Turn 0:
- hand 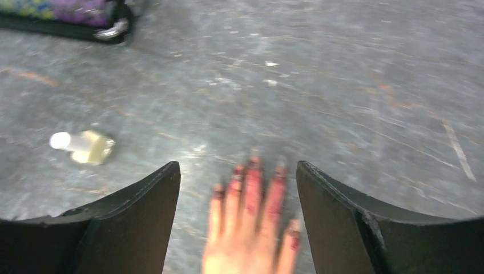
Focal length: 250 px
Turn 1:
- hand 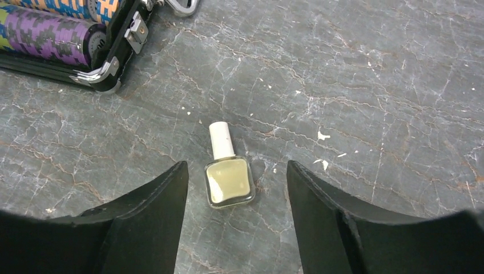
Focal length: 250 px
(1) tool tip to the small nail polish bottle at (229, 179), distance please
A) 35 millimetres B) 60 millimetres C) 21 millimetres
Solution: A
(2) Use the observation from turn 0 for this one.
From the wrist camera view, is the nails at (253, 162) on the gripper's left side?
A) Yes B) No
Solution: B
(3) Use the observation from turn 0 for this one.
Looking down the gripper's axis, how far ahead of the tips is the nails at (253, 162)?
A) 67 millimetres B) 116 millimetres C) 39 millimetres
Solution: A
